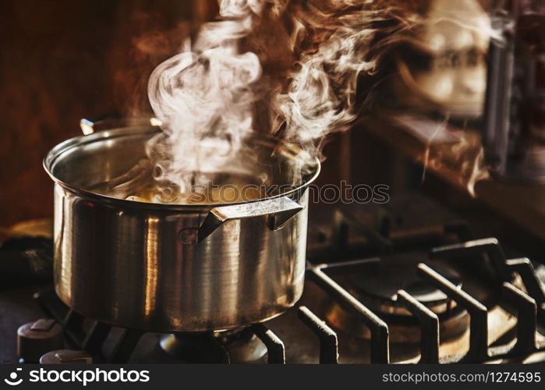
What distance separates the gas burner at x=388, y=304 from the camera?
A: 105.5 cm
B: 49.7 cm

A

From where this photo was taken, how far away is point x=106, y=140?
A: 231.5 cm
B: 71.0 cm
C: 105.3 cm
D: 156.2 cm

C

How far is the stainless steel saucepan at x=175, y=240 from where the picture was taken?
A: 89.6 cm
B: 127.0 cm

A

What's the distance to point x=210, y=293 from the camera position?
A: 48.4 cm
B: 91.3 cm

B

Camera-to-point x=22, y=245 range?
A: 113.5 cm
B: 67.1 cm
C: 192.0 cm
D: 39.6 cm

A

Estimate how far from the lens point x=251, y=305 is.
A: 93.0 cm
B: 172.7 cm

A

